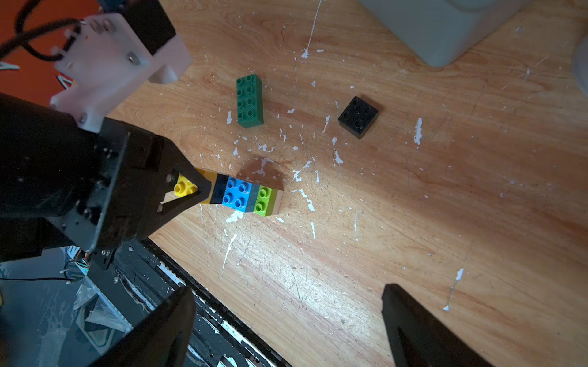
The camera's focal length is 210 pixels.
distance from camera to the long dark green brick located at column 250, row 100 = 0.285 m.
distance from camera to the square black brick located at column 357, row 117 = 0.232 m.
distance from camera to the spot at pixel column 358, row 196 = 0.241 m.
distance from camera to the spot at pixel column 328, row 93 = 0.268 m.
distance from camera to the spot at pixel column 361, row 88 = 0.254 m.
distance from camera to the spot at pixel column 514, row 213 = 0.192 m.
